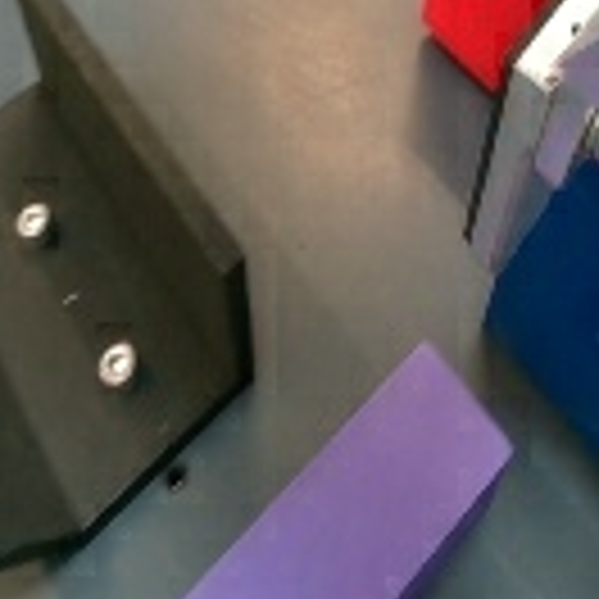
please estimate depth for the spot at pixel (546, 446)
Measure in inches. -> approx. 8.1 in
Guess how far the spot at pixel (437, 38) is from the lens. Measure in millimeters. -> approx. 266 mm
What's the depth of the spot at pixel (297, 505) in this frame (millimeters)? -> approx. 167 mm
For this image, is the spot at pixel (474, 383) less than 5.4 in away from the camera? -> no
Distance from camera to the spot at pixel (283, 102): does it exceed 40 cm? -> no
